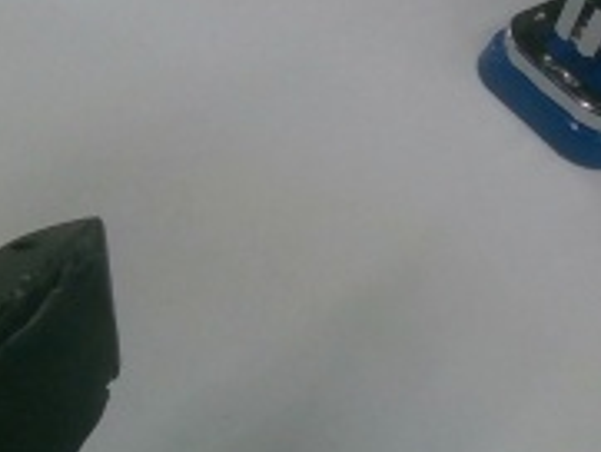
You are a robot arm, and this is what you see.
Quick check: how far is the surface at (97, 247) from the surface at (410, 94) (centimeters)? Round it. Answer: Somewhere around 15 centimeters.
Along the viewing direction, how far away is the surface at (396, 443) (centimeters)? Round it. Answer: Maybe 16 centimeters.
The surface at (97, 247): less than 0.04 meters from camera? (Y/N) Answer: N
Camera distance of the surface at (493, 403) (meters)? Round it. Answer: Its depth is about 0.16 meters.
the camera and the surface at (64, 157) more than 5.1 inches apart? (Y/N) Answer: Y
